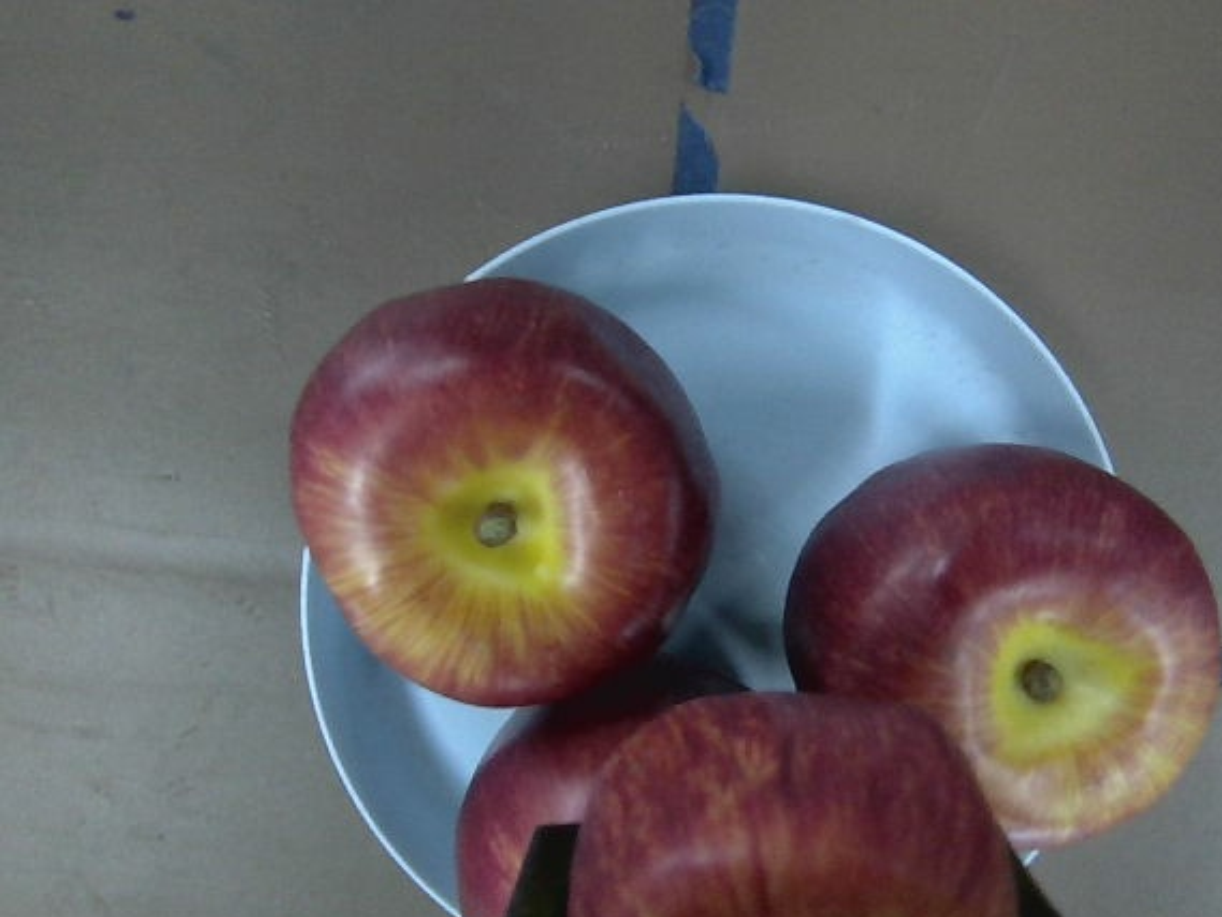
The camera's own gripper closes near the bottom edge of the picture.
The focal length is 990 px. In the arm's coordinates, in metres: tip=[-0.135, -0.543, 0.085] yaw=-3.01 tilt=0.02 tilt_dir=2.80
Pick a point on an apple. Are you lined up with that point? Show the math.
Apple: pixel (503, 471)
Where the gripper would land: (737, 722)
Offset right in the image ≈ -0.042 m
Offset up in the image ≈ 0.066 m
Image right, in the arm's axes = (cos(yaw), sin(yaw)) = (cos(-3.01), sin(-3.01)) = (-0.991, -0.131)
Image up, in the arm's axes = (-sin(yaw), cos(yaw)) = (0.131, -0.991)
Move = offset right * image right + offset up * image up = -0.042 * (-0.991, -0.131) + 0.066 * (0.131, -0.991) = (0.050, -0.060) m
New position = tip + move = (-0.135, -0.543) + (0.050, -0.060) = (-0.085, -0.603) m
Distance to move = sqrt(0.050^2 + (-0.060)^2) = 0.078 m
Lined up (within 0.02 m)? 0.078 >= 0.02, so no
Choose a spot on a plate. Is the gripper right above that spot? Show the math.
Plate: pixel (832, 348)
Where the gripper would land: (737, 722)
Offset right in the image ≈ 0.022 m
Offset up in the image ≈ 0.089 m
Image right, in the arm's axes = (cos(yaw), sin(yaw)) = (cos(-3.01), sin(-3.01)) = (-0.991, -0.131)
Image up, in the arm's axes = (-sin(yaw), cos(yaw)) = (0.131, -0.991)
Move = offset right * image right + offset up * image up = 0.022 * (-0.991, -0.131) + 0.089 * (0.131, -0.991) = (-0.010, -0.091) m
New position = tip + move = (-0.135, -0.543) + (-0.010, -0.091) = (-0.145, -0.634) m
Distance to move = sqrt((-0.010)^2 + (-0.091)^2) = 0.092 m
Lined up (within 0.02 m)? 0.092 >= 0.02, so no
